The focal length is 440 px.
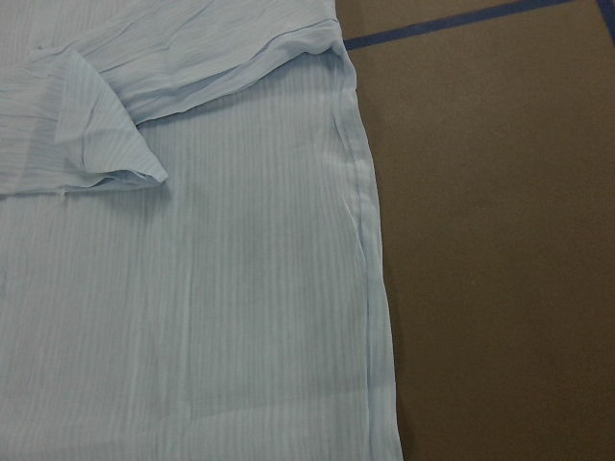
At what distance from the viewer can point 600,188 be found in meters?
0.27

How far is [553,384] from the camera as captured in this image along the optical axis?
0.24m

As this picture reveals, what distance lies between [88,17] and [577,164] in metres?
0.42

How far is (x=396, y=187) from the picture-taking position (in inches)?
11.53

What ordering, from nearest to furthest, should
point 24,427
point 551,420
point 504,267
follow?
point 551,420
point 504,267
point 24,427

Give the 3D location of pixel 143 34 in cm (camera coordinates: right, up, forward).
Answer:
(-14.1, 16.7, 38.0)

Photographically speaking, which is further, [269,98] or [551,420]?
[269,98]

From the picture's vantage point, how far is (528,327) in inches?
9.82

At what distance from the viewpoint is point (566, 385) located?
237mm

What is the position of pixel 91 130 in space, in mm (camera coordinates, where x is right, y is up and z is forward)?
(-160, 73, 328)

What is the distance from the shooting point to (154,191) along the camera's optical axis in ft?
1.07

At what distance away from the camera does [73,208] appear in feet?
1.10

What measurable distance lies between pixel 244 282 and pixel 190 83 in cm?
16.4

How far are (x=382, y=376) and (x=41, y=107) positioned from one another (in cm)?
34.4

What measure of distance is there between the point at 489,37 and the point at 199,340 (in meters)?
0.29

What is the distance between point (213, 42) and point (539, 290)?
0.30m

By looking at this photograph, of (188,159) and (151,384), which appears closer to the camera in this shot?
(151,384)

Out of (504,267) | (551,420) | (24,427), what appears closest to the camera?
(551,420)

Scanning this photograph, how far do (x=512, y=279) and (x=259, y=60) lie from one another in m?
0.23

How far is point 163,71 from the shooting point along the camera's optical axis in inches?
14.10

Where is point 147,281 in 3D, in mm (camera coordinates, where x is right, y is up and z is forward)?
(-110, -36, 304)

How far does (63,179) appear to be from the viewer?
1.133 feet

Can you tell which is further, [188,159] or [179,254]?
[188,159]
